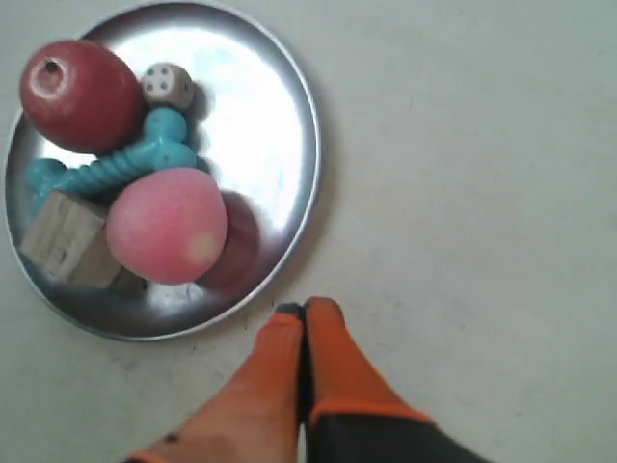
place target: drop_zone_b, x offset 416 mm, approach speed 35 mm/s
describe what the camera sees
A round metal dish holds a dark red fruit, a pink peach-like fruit, a dotted die, a teal bone-shaped toy and a wooden block, with orange gripper fingers at the bottom of the frame.

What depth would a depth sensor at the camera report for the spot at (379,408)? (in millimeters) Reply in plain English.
73 mm from the camera.

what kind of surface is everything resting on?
A plain, pale off-white surface.

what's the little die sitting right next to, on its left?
the dark red round fruit

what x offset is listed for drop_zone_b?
416 mm

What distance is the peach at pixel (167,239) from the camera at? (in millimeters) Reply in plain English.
It's 285 mm away.

